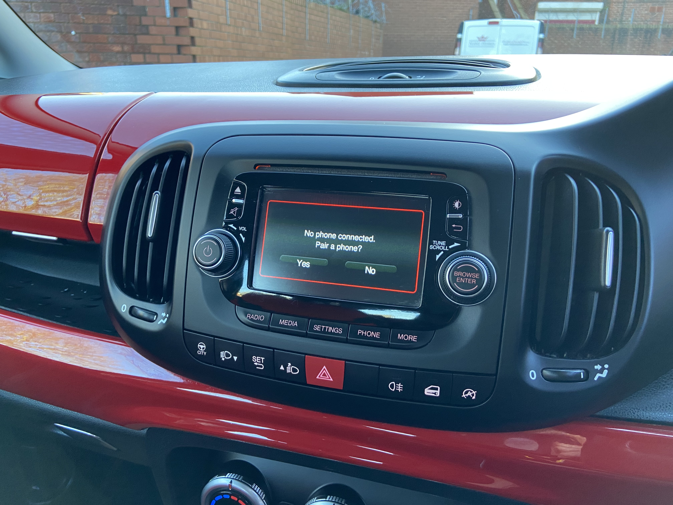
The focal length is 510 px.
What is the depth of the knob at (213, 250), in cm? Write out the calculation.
Edges: (216, 229), (216, 277)
Actual span ≈ 3.1 cm
Span in pixels = 277 − 229 = 48 px
Depth = focal length × actual span ÷ span in pixels = 510 × 3.1 ÷ 48 = 32.9 cm
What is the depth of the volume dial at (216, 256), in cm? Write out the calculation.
Edges: (216, 229), (216, 277)
Actual span ≈ 3.1 cm
Span in pixels = 277 − 229 = 48 px
Depth = focal length × actual span ÷ span in pixels = 510 × 3.1 ÷ 48 = 32.9 cm
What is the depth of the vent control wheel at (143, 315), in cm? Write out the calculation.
Edges: (129, 310), (156, 318)
Actual span ≈ 2.0 cm
Span in pixels = √((156 − 129)² + (318 − 310)²) = 28 px
Depth = focal length × actual span ÷ span in pixels = 510 × 2.0 ÷ 28 = 36.4 cm
